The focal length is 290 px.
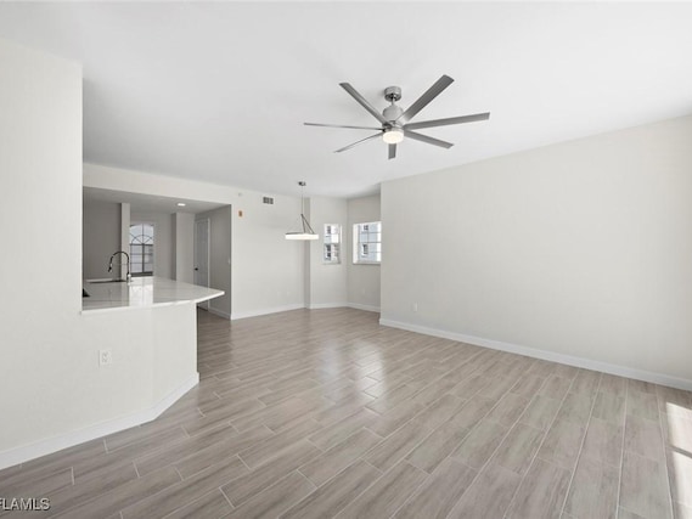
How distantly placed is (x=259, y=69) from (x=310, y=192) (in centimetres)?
433

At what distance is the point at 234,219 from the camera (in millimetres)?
6056

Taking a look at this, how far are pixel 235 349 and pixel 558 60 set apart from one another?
4550 mm

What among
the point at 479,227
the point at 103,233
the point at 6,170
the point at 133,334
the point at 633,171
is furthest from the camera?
the point at 103,233

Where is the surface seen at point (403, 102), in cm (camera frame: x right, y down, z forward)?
(50, -136, 247)

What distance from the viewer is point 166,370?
256cm

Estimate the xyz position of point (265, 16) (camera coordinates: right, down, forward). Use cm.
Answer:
(-45, -137, 164)

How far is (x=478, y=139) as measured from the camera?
10.9 feet

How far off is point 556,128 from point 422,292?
286 cm

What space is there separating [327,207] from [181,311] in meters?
4.84

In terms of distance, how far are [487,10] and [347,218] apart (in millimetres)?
5906

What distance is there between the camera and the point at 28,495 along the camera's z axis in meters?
1.61

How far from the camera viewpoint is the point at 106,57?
2027mm

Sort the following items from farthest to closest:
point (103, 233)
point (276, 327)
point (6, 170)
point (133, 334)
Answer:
point (103, 233) > point (276, 327) > point (133, 334) > point (6, 170)

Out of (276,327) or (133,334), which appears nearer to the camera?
(133,334)

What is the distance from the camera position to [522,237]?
3.72 meters

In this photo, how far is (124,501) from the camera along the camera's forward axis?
61.2 inches

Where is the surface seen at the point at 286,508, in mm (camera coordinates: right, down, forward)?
(-303, 1287, 1492)

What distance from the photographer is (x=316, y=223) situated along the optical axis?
705 centimetres

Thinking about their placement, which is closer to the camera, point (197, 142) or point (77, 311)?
point (77, 311)

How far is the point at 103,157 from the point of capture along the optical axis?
4.13 meters

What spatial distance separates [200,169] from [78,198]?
9.29 feet
